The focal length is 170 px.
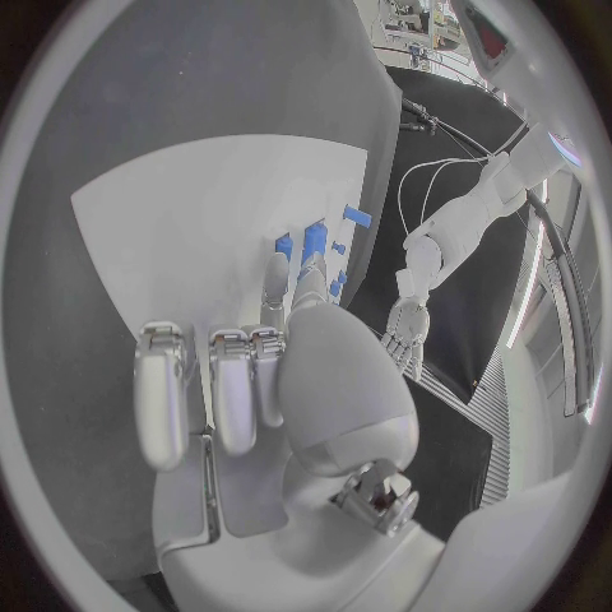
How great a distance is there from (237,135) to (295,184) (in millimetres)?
70

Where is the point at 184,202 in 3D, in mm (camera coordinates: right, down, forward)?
(-63, -45, 75)

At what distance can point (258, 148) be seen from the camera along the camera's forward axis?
0.100 meters

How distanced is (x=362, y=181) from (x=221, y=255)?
30.9 cm

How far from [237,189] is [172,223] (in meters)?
0.047

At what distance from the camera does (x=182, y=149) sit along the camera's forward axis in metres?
0.062

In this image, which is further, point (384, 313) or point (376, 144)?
point (384, 313)

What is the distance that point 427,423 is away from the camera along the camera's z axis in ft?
2.485

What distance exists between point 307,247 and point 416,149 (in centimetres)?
82.0

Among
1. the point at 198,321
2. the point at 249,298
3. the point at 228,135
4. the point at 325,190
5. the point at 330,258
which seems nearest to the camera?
the point at 228,135

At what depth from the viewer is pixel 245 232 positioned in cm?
11.9

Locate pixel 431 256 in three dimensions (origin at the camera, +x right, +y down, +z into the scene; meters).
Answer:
(0.264, -0.078, 0.281)

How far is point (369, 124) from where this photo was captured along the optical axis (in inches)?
9.24

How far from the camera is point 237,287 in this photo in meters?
0.132

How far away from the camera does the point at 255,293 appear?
0.153 meters

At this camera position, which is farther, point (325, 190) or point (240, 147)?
point (325, 190)

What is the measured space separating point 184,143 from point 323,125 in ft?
0.479

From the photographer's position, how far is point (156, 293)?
0.252 feet

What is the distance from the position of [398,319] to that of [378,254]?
0.552 meters

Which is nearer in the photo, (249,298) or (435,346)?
(249,298)

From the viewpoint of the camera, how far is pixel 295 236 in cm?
17.2

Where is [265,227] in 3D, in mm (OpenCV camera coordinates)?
(-29, -51, 135)

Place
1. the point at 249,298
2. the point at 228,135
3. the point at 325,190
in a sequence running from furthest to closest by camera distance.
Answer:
the point at 325,190 → the point at 249,298 → the point at 228,135
